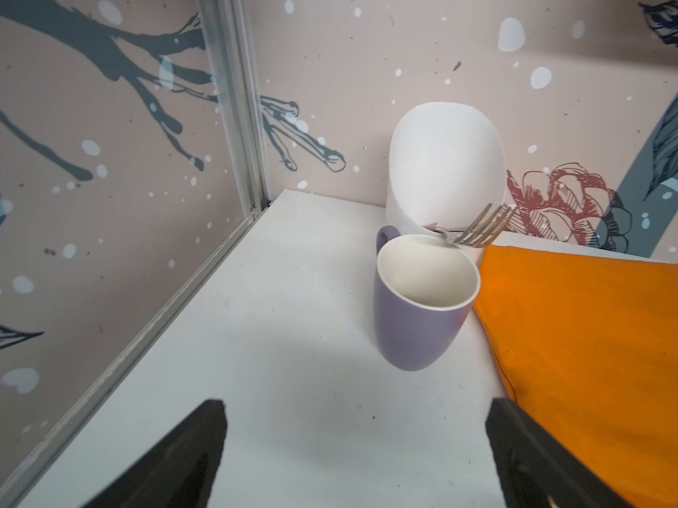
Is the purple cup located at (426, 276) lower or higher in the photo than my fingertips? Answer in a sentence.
In the photo, the purple cup located at (426, 276) appears higher than the fingertips.

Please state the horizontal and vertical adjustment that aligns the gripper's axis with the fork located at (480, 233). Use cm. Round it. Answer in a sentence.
Go 9 centimeters right and 1 centimeter up.

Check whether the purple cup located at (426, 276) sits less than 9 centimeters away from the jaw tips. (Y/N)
N.

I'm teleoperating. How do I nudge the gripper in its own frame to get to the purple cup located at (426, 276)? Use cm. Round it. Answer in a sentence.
Move 6 centimeters right, 6 centimeters down and 17 centimeters forward.

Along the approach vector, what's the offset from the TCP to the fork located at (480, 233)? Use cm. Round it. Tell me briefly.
12 centimeters ahead.

